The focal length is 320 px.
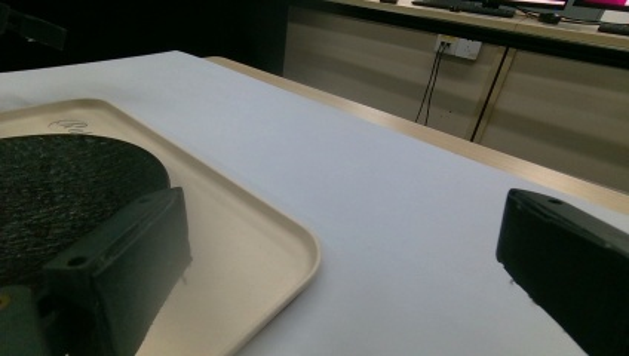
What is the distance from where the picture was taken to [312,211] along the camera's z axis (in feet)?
0.894

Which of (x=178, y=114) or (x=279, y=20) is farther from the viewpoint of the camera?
(x=279, y=20)

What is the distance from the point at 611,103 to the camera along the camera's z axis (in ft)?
3.754

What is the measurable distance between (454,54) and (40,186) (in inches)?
57.93

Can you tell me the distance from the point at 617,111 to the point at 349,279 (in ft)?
4.728

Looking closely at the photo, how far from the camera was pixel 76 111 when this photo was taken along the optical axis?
380mm

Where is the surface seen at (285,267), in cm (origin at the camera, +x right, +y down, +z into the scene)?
(-1.9, 6.1, 21.6)

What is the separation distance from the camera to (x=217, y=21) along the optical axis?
112.4cm

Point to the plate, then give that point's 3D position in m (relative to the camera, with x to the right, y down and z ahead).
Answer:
[66, 184], at (-0.180, 0.005, 0.232)

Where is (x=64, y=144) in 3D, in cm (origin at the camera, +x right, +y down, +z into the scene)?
(-21.4, -2.8, 27.4)

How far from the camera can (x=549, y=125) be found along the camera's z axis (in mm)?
1275

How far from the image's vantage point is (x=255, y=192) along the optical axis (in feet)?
0.943

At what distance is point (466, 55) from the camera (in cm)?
133.6

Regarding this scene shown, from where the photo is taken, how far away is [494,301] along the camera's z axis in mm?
211

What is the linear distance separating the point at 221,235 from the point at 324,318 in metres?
0.095

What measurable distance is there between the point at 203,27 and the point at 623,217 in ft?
3.843

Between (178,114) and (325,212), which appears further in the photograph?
(178,114)

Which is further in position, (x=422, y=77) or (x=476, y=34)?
(x=422, y=77)
